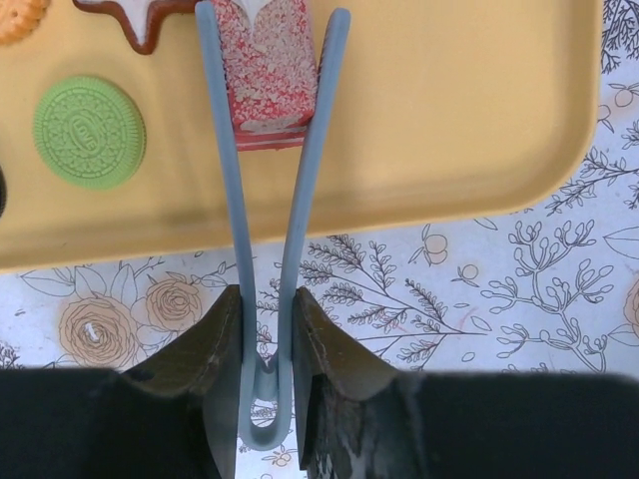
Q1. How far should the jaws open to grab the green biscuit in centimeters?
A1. approximately 5 centimetres

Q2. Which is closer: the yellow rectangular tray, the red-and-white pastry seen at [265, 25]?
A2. the red-and-white pastry

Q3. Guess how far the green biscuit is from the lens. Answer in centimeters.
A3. approximately 17 centimetres

